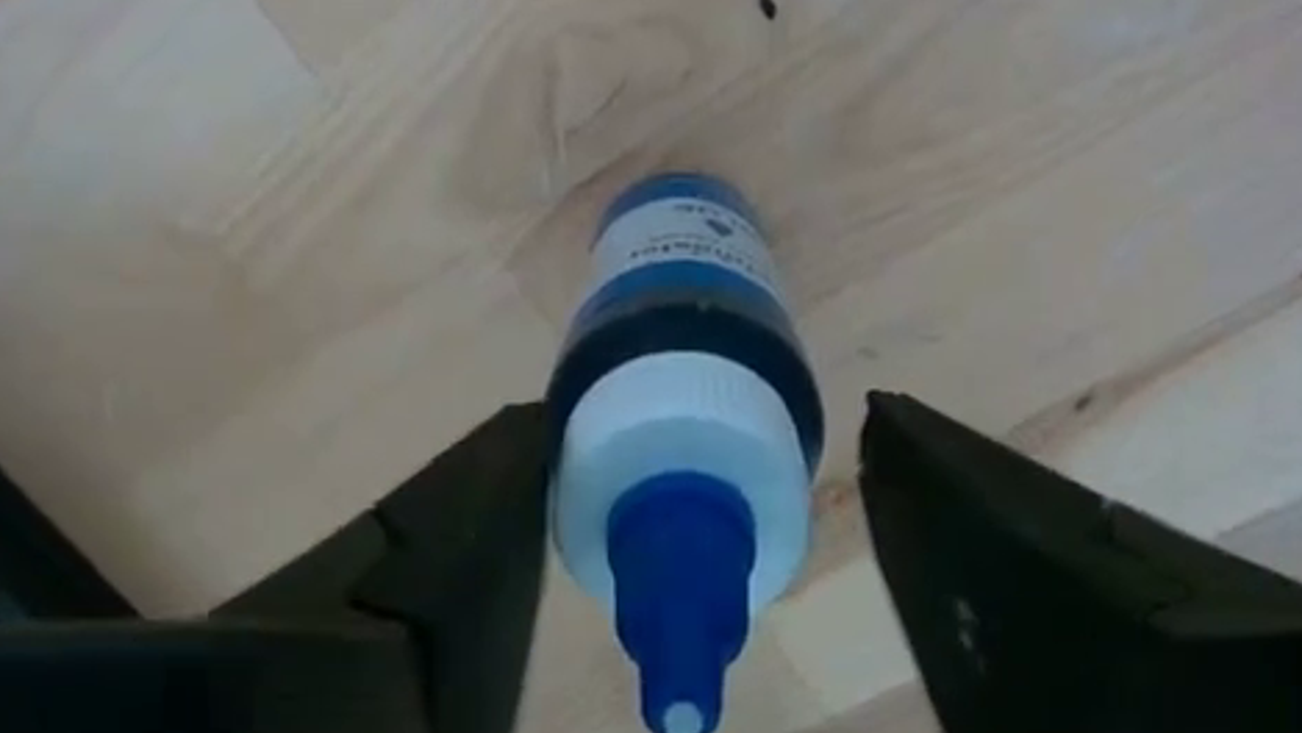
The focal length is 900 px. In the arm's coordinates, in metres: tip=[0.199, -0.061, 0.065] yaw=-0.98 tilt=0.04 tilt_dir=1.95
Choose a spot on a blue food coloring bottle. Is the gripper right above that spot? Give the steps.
Blue food coloring bottle: pixel (681, 406)
Spot straight below the gripper: (698, 418)
Gap right in the picture: about -0.003 m
Gap up in the picture: about 0.008 m
Picture right, in the arm's axes = (cos(yaw), sin(yaw)) = (cos(-0.98), sin(-0.98)) = (0.557, -0.830)
Picture up, in the arm's axes = (-sin(yaw), cos(yaw)) = (0.830, 0.557)
Move = gap right * picture right + gap up * picture up = -0.003 * (0.557, -0.830) + 0.008 * (0.830, 0.557) = (0.005, 0.007) m
Goal = tip + move = (0.199, -0.061) + (0.005, 0.007) = (0.204, -0.054) m
Distance to move = sqrt(0.005^2 + 0.007^2) = 0.009 m
Lined up (within 0.02 m)? 0.009 < 0.02, so yes
